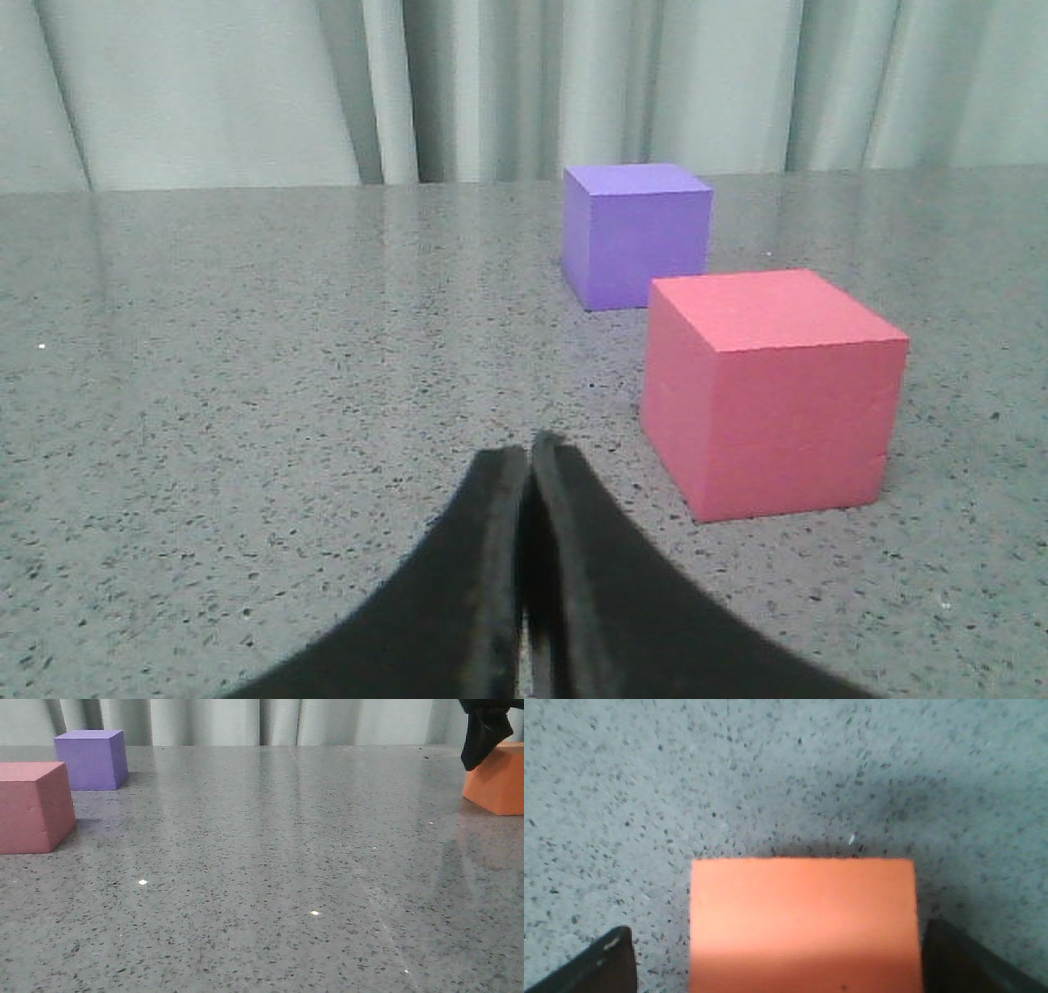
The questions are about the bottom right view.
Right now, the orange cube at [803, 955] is 0.5 centimeters from the gripper tips.
